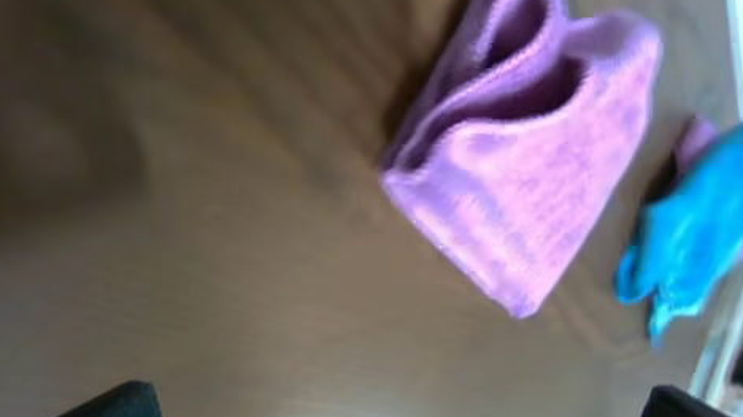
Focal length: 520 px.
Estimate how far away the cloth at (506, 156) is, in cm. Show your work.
True span ≈ 10.9 cm
Endpoints: (449, 257), (585, 19)
Apparent span = √((585 − 449)² + (257 − 19)²) = 274 px
Distance = focal length × true span ÷ apparent span = 520 × 10.9 ÷ 274 = 20.7 cm
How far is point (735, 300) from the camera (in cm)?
114.4
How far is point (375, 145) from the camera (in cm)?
19.3
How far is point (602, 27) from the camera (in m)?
0.192
